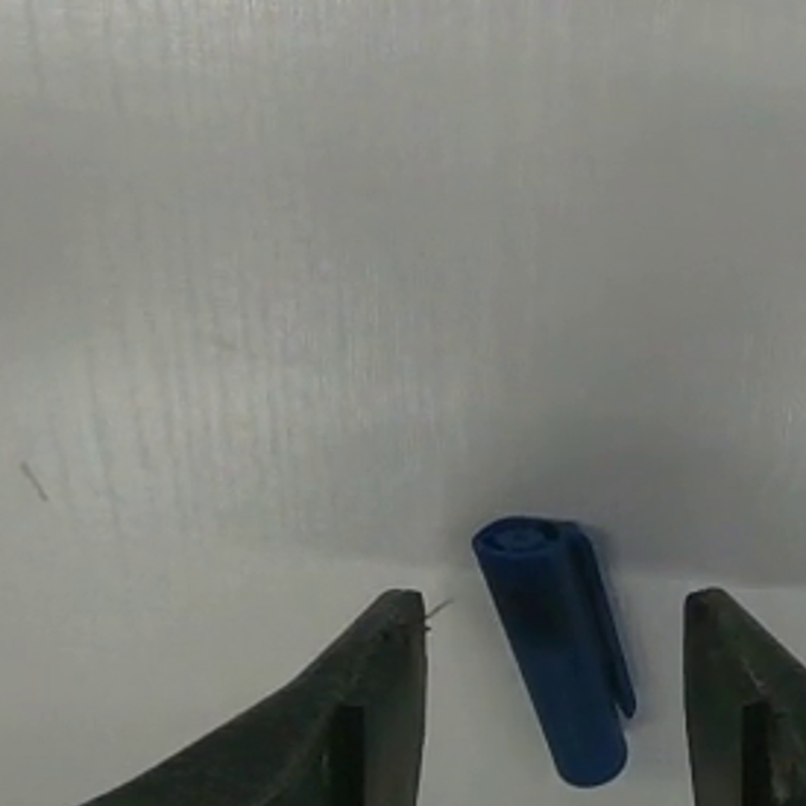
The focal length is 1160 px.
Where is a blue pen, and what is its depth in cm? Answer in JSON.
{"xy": [537, 564], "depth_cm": 14.7}
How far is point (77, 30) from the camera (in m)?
0.128
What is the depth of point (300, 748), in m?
0.092
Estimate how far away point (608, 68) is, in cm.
12.5
